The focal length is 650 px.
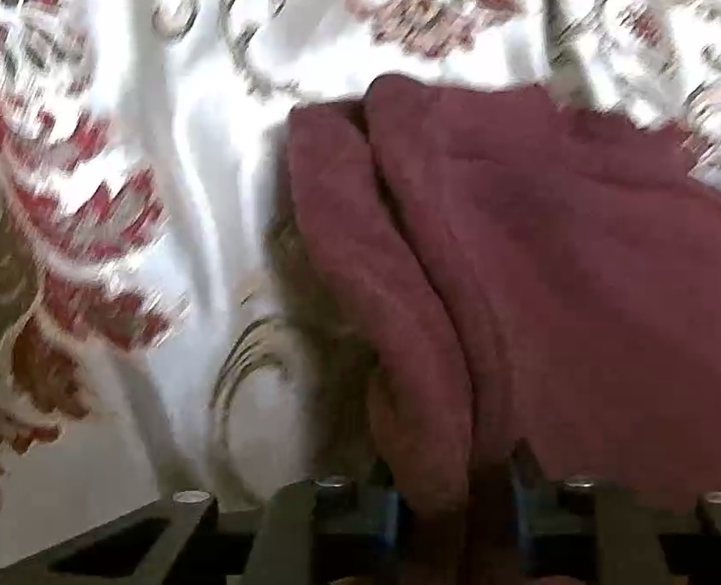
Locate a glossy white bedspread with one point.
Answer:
[15,134]

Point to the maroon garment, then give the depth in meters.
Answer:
(625, 291), 0.249 meters

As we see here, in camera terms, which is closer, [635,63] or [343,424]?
[343,424]

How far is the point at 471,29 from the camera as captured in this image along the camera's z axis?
12.88 inches

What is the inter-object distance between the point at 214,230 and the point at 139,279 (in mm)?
34

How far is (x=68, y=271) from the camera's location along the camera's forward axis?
19.6 cm

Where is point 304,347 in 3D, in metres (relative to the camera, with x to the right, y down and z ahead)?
(-0.019, 0.018, 0.215)

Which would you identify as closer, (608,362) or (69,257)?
(69,257)

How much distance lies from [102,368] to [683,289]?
0.230 meters

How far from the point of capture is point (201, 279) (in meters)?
0.219

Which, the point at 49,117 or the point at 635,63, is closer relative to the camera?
the point at 49,117

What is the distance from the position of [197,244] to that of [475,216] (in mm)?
104

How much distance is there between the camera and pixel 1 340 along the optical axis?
6.74 inches

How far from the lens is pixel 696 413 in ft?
0.761

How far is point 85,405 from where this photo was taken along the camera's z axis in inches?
7.18

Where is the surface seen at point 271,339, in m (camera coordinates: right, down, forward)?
(-0.029, 0.016, 0.214)

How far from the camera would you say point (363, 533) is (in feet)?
0.310

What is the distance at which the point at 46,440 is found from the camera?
17.1cm

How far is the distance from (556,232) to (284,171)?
0.110 meters
